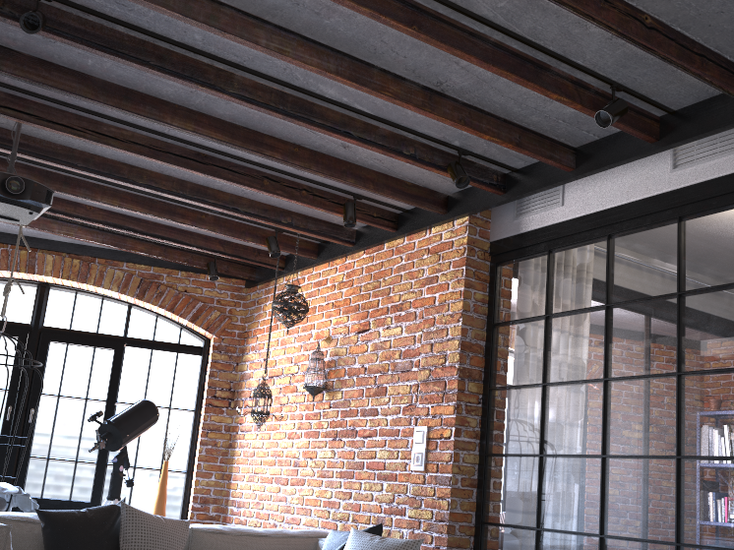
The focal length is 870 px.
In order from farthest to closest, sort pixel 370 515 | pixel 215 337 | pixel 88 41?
pixel 215 337
pixel 370 515
pixel 88 41

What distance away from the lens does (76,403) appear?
42734mm

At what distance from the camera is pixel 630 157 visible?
4.16m

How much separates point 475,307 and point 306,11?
2.23 metres

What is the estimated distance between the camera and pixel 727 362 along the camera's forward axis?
148 inches

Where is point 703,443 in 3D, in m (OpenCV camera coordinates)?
(1.47, 0.73, 3.78)

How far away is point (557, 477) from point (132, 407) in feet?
10.9

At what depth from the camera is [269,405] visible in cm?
628

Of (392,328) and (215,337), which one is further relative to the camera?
(215,337)

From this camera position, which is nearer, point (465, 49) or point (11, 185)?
point (465, 49)

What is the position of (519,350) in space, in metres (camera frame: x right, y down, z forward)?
(0.85, 0.42, 4.88)

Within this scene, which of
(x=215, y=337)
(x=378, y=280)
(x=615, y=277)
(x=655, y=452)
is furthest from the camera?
(x=215, y=337)

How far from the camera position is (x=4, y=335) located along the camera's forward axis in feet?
18.7

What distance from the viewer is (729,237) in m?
3.90

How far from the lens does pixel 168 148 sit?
16.1 ft

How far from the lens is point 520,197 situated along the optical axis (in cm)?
480

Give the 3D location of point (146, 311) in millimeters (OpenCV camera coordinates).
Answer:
(-1921, 318, 7586)

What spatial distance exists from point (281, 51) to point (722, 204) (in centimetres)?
208

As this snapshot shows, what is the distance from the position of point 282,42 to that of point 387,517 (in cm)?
295

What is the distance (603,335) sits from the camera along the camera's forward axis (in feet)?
14.4

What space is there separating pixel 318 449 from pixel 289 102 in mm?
2776

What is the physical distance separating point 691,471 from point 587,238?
4.43ft
